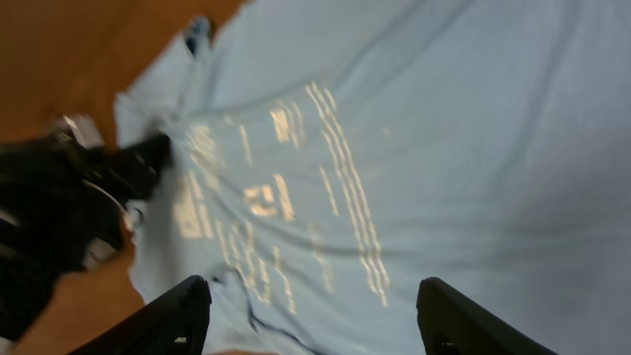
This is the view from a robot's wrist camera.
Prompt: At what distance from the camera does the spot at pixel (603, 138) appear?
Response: 228mm

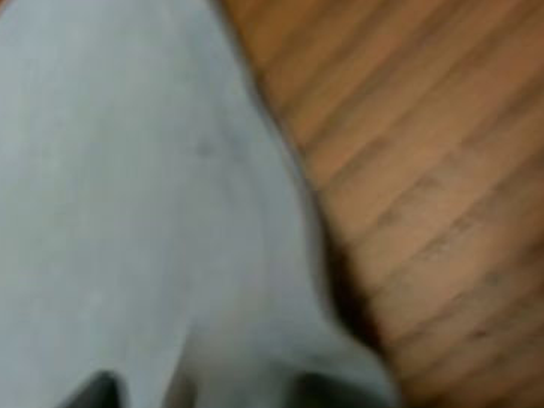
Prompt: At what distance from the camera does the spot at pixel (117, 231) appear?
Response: 122mm

